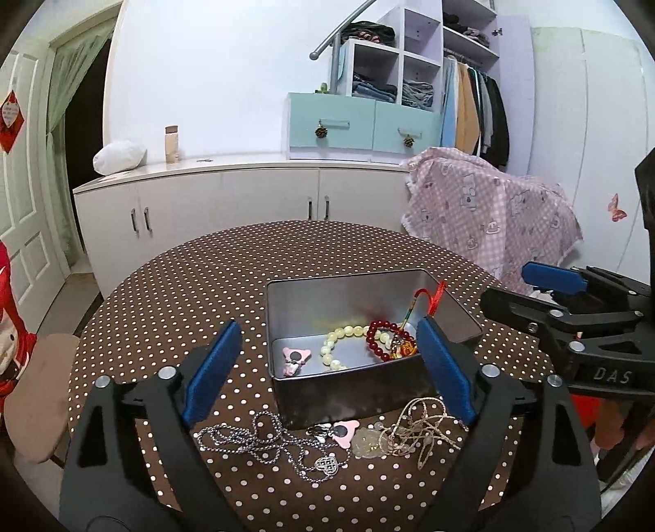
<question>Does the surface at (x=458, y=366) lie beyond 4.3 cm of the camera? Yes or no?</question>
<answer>yes</answer>
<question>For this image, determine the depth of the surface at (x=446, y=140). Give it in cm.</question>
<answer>103.2 cm</answer>
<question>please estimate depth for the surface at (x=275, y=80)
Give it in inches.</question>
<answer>42.5 in</answer>
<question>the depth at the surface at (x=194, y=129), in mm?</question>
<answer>1093 mm</answer>
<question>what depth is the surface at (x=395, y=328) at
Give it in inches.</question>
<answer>8.9 in</answer>
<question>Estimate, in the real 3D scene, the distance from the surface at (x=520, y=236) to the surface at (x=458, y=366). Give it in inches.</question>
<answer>36.6 in</answer>
